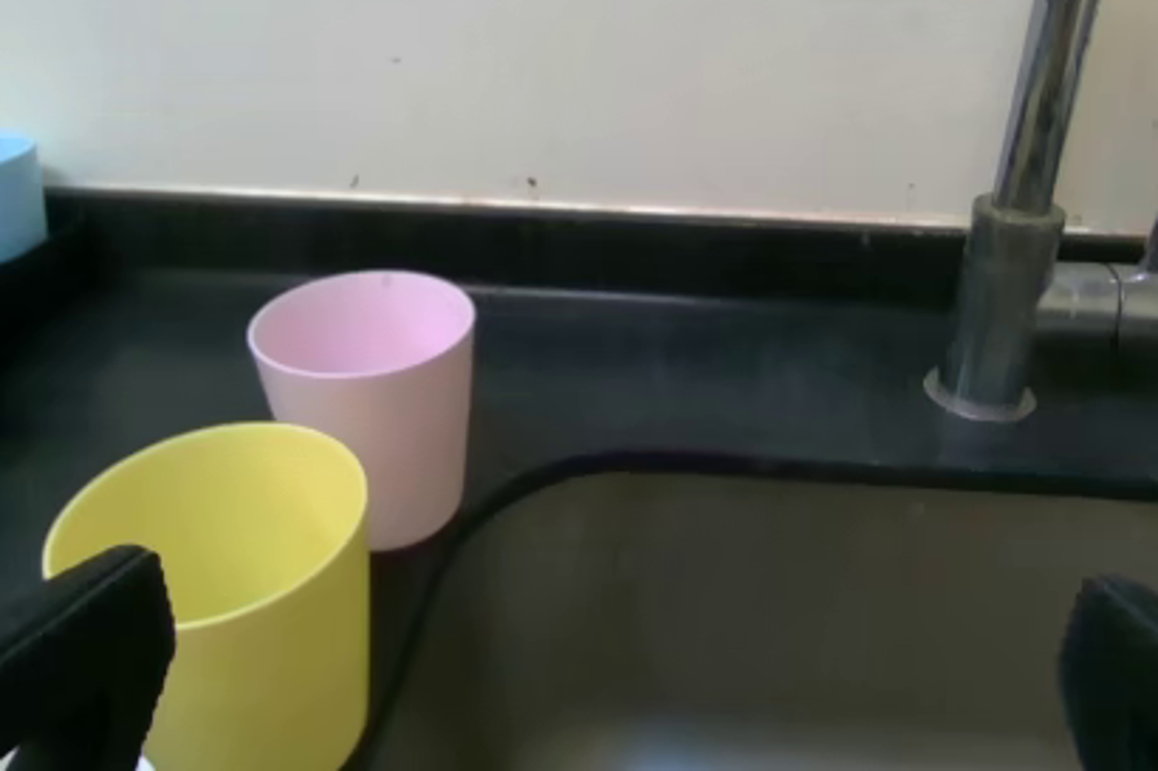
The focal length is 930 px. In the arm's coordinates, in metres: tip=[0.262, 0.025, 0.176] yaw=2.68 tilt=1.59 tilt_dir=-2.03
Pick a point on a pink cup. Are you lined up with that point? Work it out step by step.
Pink cup: at (362, 399)
Where the gripper would land if lowered straight down: below the picture
Gap right in the picture ≈ -0.088 m
Gap up in the picture ≈ 0.168 m
Picture right, in the arm's axes = (cos(yaw), sin(yaw)) = (cos(2.68), sin(2.68)) = (-0.895, 0.445)
Picture up, in the arm's axes = (-sin(yaw), cos(yaw)) = (-0.445, -0.895)
Move = gap right * picture right + gap up * picture up = -0.088 * (-0.895, 0.445) + 0.168 * (-0.445, -0.895) = (0.004, -0.190) m
Goal = tip + move = (0.262, 0.025) + (0.004, -0.190) = (0.266, -0.165) m
Length of the move = sqrt(0.004^2 + (-0.190)^2) = 0.190 m
Lined up (within 0.02 m)? 0.190 >= 0.02, so no
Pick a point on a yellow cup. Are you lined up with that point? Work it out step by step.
Yellow cup: at (213, 586)
Where the gripper would land if lowered straight down: below the picture
Gap right in the picture ≈ -0.120 m
Gap up in the picture ≈ 0.116 m
Picture right, in the arm's axes = (cos(yaw), sin(yaw)) = (cos(2.68), sin(2.68)) = (-0.895, 0.445)
Picture up, in the arm's axes = (-sin(yaw), cos(yaw)) = (-0.445, -0.895)
Move = gap right * picture right + gap up * picture up = -0.120 * (-0.895, 0.445) + 0.116 * (-0.445, -0.895) = (0.056, -0.157) m
Goal = tip + move = (0.262, 0.025) + (0.056, -0.157) = (0.318, -0.132) m
Length of the move = sqrt(0.056^2 + (-0.157)^2) = 0.167 m
Lined up (within 0.02 m)? 0.167 >= 0.02, so no
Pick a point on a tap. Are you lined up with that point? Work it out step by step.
Tap: at (1049, 88)
Where the gripper would land if lowered straight down: below the picture
Gap right in the picture ≈ 0.156 m
Gap up in the picture ≈ 0.280 m
Picture right, in the arm's axes = (cos(yaw), sin(yaw)) = (cos(2.68), sin(2.68)) = (-0.895, 0.445)
Picture up, in the arm's axes = (-sin(yaw), cos(yaw)) = (-0.445, -0.895)
Move = gap right * picture right + gap up * picture up = 0.156 * (-0.895, 0.445) + 0.280 * (-0.445, -0.895) = (-0.264, -0.181) m
Goal = tip + move = (0.262, 0.025) + (-0.264, -0.181) = (-0.002, -0.156) m
Length of the move = sqrt((-0.264)^2 + (-0.181)^2) = 0.320 m
Lined up (within 0.02 m)? 0.320 >= 0.02, so no
